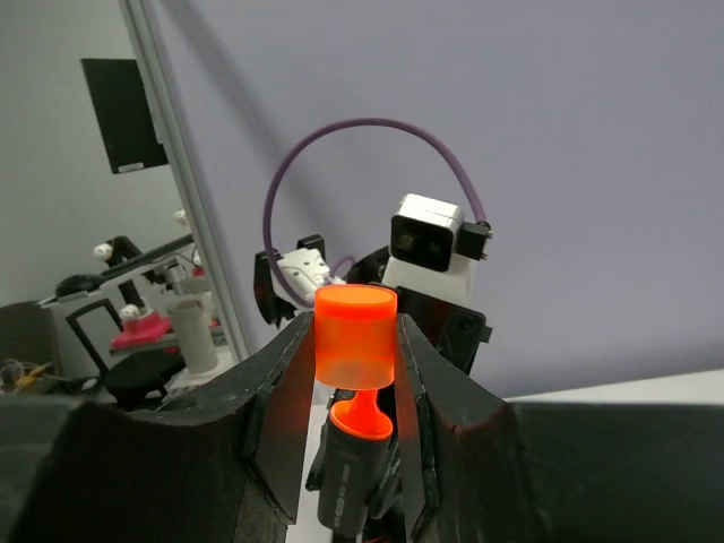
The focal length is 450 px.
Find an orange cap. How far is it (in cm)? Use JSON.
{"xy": [355, 316], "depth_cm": 13.0}
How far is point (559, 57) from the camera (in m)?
0.688
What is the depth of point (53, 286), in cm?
241.2
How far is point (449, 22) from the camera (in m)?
0.682
